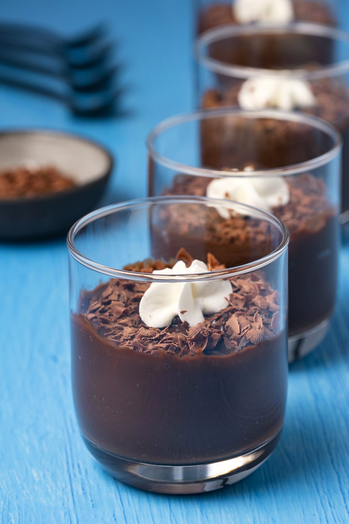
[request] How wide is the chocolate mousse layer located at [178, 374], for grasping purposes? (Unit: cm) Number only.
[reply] 7.7
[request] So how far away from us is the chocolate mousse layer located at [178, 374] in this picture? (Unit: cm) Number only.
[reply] 39.3
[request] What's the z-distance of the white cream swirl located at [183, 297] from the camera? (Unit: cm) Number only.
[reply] 40.3
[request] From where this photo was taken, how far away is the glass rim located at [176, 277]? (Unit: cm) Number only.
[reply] 38.7
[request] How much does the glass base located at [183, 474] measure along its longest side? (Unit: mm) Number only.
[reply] 61
